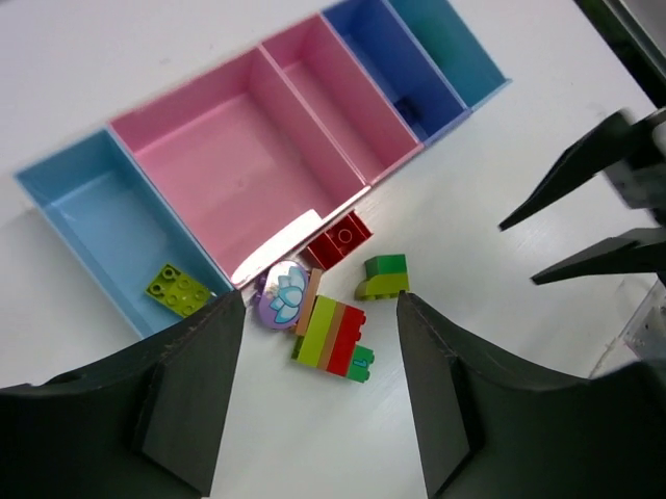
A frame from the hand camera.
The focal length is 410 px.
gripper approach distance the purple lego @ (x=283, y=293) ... 126 mm
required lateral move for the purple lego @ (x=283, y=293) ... Left
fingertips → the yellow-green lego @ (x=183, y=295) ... 239 mm
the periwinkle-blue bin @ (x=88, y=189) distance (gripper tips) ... 313 mm
